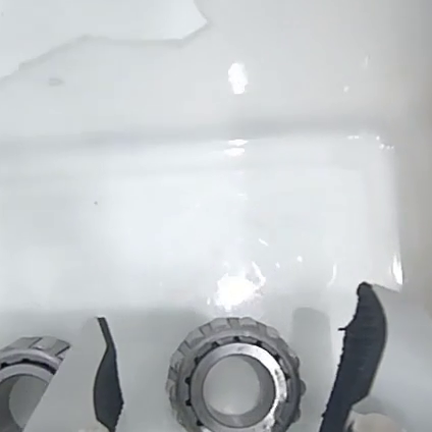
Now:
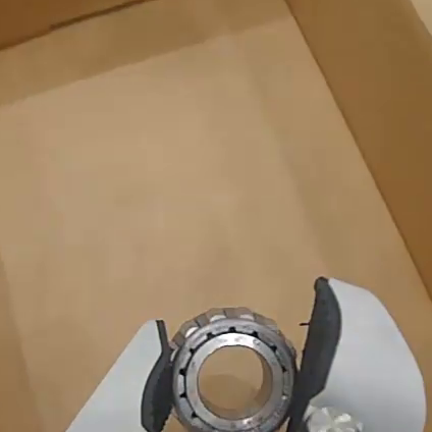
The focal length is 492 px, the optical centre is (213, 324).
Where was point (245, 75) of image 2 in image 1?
out of view
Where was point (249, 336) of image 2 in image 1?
moved
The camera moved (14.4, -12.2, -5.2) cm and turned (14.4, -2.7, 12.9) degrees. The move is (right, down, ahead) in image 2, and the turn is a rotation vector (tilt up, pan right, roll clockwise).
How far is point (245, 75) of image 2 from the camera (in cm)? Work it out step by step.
Same point in image 1: out of view, so can't triangulate
Depth by eye ≈ 24.5 cm
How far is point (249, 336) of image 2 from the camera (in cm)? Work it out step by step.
Same point in image 1: it moved, so can't triangulate
Depth by eye ≈ 12.2 cm
